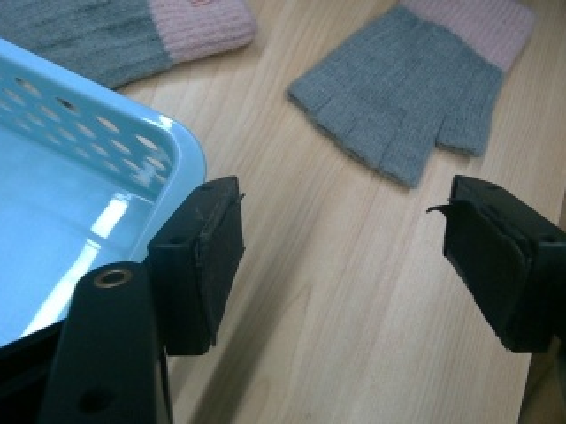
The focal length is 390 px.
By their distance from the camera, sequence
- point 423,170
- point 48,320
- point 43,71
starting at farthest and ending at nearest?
1. point 423,170
2. point 48,320
3. point 43,71

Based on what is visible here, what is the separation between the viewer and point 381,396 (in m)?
0.182

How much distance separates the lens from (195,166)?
12.1cm

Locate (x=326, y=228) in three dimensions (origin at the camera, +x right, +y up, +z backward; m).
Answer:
(0.024, -0.009, -0.204)

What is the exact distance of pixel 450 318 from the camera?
0.639 feet

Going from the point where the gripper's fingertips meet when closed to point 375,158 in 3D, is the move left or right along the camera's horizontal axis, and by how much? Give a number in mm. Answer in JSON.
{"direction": "right", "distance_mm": 37}

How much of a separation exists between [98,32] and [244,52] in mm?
79

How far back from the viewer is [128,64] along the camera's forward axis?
21.7cm

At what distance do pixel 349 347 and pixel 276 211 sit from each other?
0.078 m

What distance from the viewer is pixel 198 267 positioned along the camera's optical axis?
0.248 ft

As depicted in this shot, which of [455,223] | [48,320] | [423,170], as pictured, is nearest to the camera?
[455,223]

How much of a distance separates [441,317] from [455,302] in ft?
0.038

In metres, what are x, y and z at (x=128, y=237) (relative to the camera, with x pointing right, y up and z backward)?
(-0.075, -0.013, -0.195)

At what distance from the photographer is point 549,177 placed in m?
0.224

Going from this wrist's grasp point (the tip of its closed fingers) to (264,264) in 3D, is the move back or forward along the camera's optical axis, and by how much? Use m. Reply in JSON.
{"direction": "forward", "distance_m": 0.090}

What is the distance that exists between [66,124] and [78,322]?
0.394 ft

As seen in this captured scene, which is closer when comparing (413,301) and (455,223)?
(455,223)

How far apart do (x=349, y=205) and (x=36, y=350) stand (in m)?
0.163

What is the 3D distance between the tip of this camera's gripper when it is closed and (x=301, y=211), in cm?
10.0

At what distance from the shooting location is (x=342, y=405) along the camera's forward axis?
179 millimetres

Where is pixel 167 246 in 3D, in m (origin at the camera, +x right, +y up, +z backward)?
(-0.022, -0.006, -0.075)

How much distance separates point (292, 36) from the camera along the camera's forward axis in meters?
0.240

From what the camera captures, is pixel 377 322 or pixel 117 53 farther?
pixel 117 53

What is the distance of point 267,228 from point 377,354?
3.31 inches

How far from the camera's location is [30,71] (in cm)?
12.8

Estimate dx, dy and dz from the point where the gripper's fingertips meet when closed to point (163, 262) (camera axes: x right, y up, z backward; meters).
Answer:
(-0.038, -0.014, 0.031)

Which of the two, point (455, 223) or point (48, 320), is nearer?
point (455, 223)
